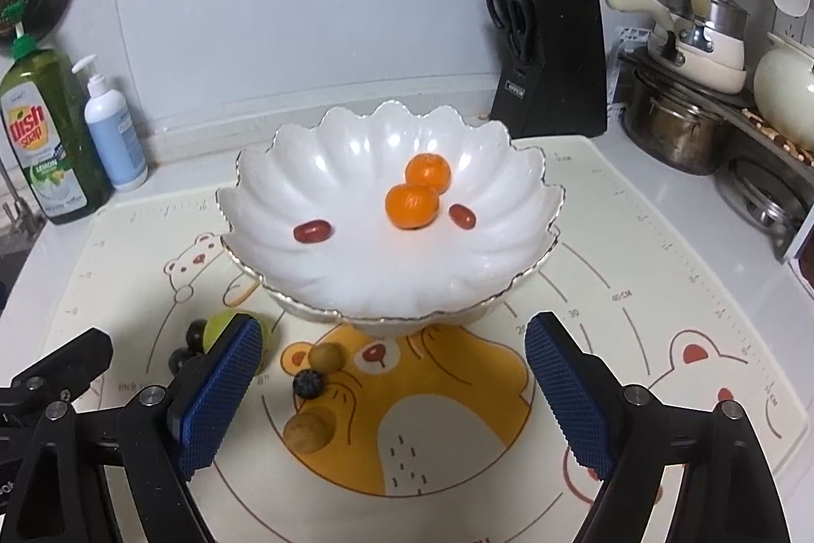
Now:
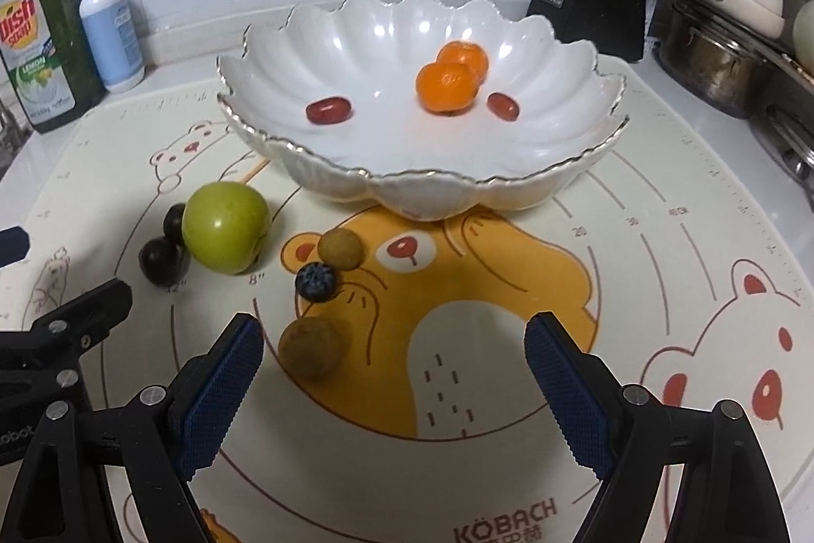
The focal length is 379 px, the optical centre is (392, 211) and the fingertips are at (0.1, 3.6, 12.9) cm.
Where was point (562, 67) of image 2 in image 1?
[514, 176]
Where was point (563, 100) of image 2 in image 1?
[513, 208]
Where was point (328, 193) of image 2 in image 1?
[313, 320]
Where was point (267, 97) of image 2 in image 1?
[259, 221]
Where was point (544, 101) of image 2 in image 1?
[498, 207]
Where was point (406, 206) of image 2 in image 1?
[370, 333]
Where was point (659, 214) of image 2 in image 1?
[602, 301]
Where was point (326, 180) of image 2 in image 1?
[310, 315]
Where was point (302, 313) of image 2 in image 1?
[299, 408]
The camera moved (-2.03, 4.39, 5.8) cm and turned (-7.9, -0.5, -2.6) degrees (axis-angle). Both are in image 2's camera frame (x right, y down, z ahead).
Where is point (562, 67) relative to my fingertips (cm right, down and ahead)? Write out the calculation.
Same point in image 1: (514, 176)
Lens distortion: too large to triangulate
Estimated depth ≈ 27.9 cm
Right of the camera ≈ 14.3 cm
Down from the camera ≈ -12.1 cm
From the fingertips = (right, down, depth) − fingertips = (14.3, -12.1, 27.9) − (0.1, 3.6, 12.9) = (14.2, -15.7, 15.0) cm
Between the fingers? no
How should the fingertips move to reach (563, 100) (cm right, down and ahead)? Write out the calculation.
Same point in image 1: (513, 208)
Lens distortion: too large to triangulate
Estimated depth ≈ 27.2 cm
Right of the camera ≈ 13.6 cm
Down from the camera ≈ -8.9 cm
From the fingertips = (right, down, depth) − fingertips = (13.6, -8.9, 27.2) − (0.1, 3.6, 12.9) = (13.5, -12.5, 14.3) cm
Between the fingers? no
